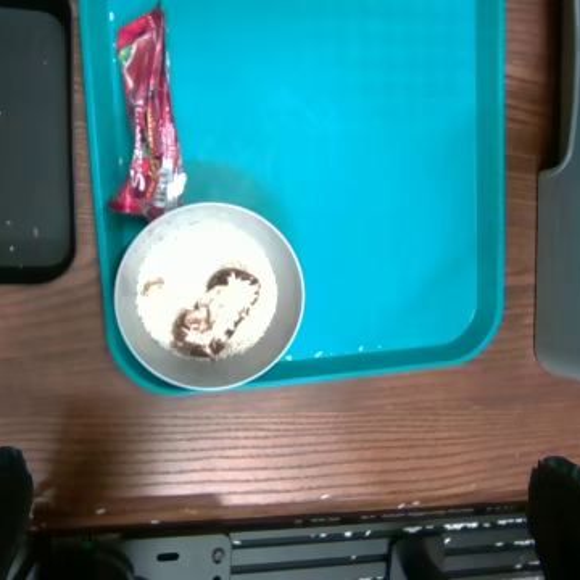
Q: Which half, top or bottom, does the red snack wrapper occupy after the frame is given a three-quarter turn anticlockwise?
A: top
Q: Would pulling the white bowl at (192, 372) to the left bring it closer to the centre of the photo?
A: no
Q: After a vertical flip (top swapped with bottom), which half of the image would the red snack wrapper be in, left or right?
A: left
